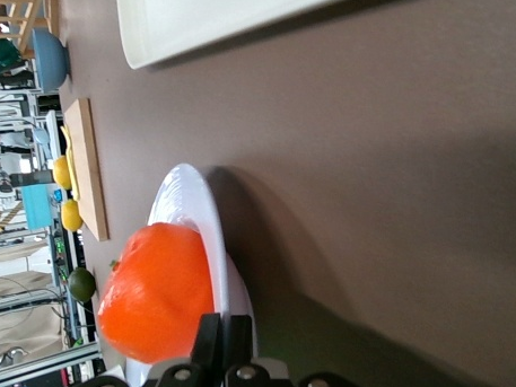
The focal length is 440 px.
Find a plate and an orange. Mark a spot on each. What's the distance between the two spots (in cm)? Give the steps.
Plate: pixel (183, 203), depth ~ 22.9 cm
Orange: pixel (158, 289), depth ~ 19.1 cm
Difference in the image plane ~ 3.6 cm
Depth difference = 22.9 - 19.1 = 3.8 cm
Distance = sqrt(difference in the image plane**2 + depth difference**2) = sqrt(3.6**2 + 3.8**2) = 5.2 cm
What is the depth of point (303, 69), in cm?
16.5
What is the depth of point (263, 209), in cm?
20.8
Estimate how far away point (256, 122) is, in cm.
20.4
